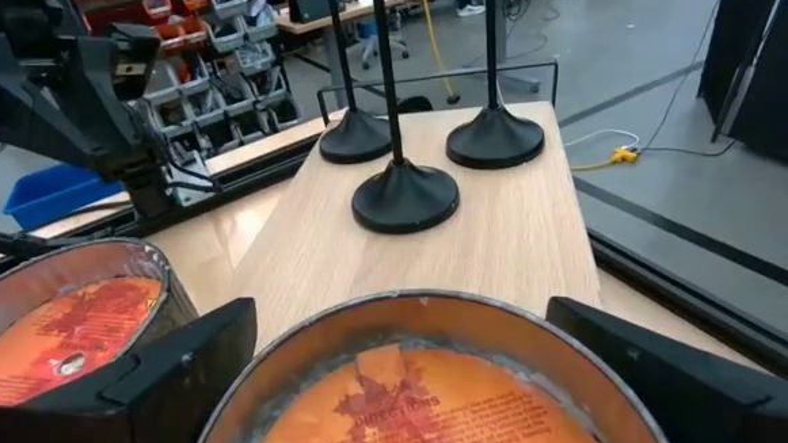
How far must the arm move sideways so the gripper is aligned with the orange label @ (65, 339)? About 10 cm left.
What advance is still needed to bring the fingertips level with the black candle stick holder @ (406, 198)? About 17 cm.
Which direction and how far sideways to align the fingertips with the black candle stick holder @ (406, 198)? Maybe 2 cm right.
